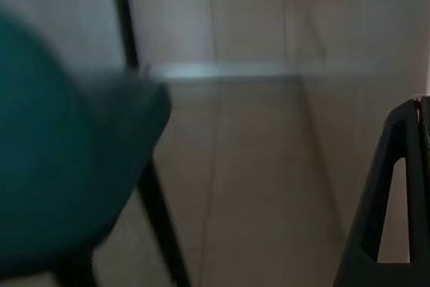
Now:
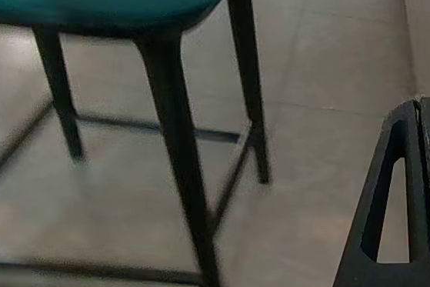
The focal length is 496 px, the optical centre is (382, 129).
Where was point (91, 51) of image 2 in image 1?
out of view
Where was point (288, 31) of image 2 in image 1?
[203, 167]
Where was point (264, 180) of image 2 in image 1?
out of view
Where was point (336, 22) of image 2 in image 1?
[249, 149]
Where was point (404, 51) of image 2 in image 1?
[319, 164]
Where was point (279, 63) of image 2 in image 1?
[198, 204]
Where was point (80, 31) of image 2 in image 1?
out of view
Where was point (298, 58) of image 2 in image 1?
[216, 194]
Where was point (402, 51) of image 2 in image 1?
[318, 166]
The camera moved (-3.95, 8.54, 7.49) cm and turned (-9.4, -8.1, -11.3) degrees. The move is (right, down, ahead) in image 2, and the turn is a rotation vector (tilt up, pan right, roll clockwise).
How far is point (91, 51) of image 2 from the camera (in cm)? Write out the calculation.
In image 1: out of view, so can't triangulate
Depth by eye ≈ 141.4 cm
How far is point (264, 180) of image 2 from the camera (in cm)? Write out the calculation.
In image 1: out of view, so can't triangulate
Depth by eye ≈ 109.8 cm
